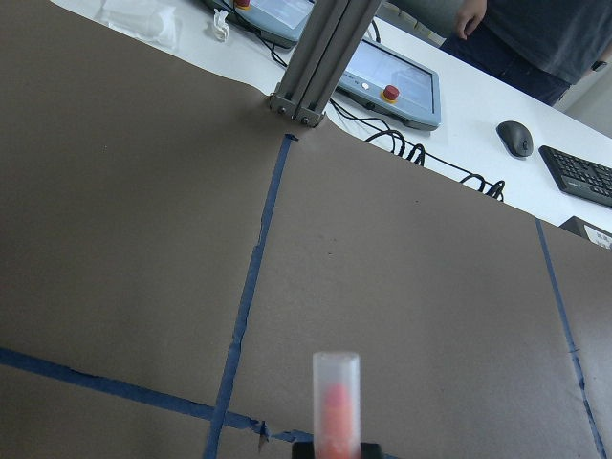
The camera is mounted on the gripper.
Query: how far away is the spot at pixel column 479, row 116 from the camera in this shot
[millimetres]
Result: 1054
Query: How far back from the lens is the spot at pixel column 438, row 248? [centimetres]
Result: 54.4
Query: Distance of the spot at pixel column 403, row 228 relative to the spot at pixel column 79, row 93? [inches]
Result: 15.3
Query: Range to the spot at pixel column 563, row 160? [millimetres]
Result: 1051
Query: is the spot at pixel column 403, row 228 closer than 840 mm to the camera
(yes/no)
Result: yes
